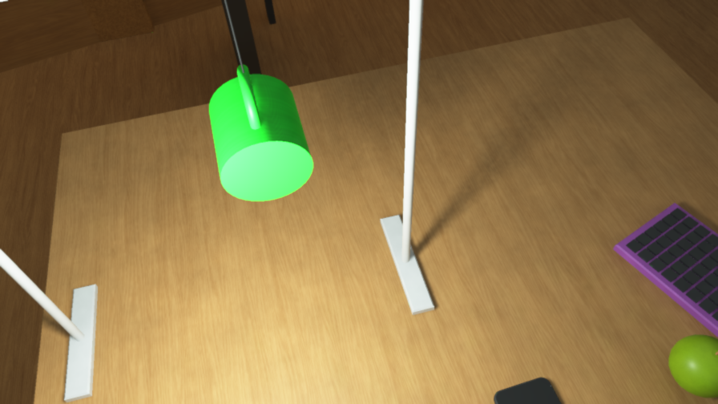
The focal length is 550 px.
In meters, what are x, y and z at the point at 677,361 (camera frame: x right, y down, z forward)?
(0.368, 0.184, 0.639)

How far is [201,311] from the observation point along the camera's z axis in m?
0.76

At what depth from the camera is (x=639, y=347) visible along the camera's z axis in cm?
69.6

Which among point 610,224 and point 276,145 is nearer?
point 276,145

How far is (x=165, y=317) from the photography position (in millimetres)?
752

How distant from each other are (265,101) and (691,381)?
560 millimetres

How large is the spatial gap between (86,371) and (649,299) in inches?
28.91

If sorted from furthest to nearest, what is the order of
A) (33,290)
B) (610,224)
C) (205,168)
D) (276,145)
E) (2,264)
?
(205,168) → (610,224) → (33,290) → (2,264) → (276,145)

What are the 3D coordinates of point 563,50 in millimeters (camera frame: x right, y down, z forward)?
(398, -294, 1076)

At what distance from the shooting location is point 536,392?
0.66 meters

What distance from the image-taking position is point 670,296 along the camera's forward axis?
2.410 ft

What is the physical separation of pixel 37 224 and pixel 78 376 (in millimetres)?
1626

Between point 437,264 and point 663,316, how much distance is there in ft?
0.98

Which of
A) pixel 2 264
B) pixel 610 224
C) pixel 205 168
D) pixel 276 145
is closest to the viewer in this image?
pixel 276 145

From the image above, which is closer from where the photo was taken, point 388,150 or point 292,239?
point 292,239

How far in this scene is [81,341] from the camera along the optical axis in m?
0.72

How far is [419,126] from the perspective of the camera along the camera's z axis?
3.156ft

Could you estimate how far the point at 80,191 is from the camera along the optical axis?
2.954 feet

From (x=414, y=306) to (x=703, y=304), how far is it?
1.211ft

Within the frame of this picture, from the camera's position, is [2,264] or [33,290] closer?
[2,264]

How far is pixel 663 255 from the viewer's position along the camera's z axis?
2.490 feet

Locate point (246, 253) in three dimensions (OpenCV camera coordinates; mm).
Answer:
(-165, 76, 811)

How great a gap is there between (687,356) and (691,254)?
0.18 metres
